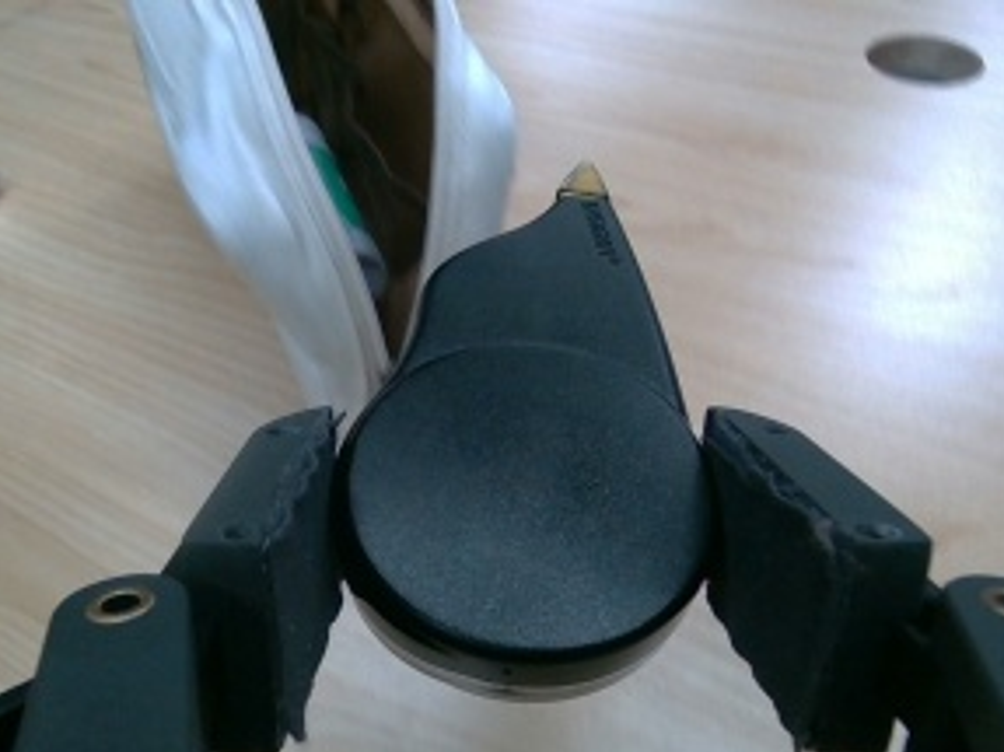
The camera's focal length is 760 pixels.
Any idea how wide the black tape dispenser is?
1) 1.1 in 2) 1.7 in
2
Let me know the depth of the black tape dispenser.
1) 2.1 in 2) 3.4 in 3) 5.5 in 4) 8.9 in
2
